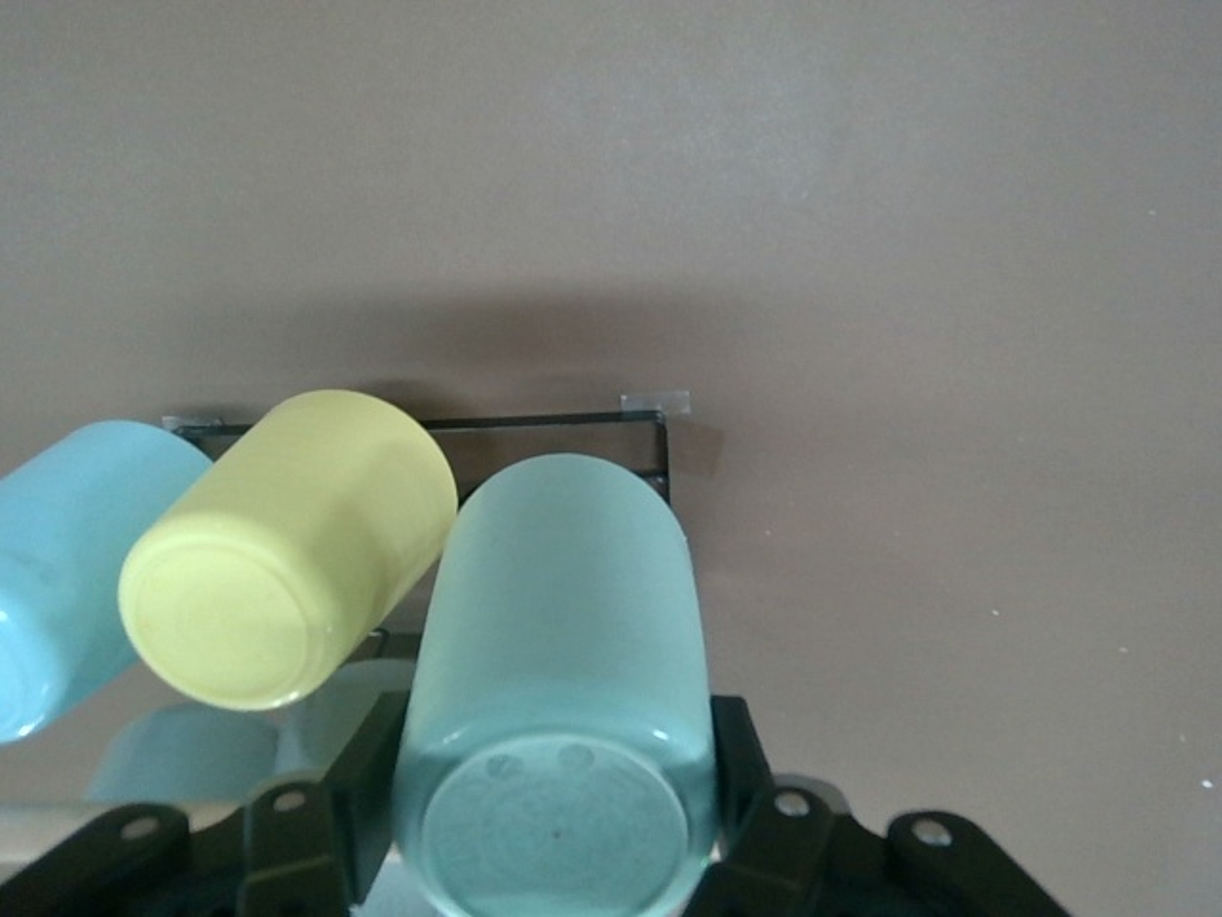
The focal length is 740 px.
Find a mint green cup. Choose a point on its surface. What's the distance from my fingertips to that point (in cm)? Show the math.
Where the fingertips would meet: at (567, 730), depth: about 16.4 cm
Mint green cup: at (554, 648), depth: about 13.0 cm
Forward = object depth - fingertip depth = 13.0 - 16.4 = -3.4 cm
Right of the fingertips: about 0.0 cm
Down from the fingertips: about -2.7 cm
Distance = sqrt(forward^2 + right^2 + down^2) = sqrt((-3.4)^2 + 0.0^2 + (-2.7)^2) = 4.3 cm
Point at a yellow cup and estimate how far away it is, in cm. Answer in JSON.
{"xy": [289, 554], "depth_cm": 17.7}
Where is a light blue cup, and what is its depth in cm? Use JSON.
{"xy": [67, 554], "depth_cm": 19.6}
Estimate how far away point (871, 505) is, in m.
0.34
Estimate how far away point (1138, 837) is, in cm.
40.0
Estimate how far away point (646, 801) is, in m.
0.12
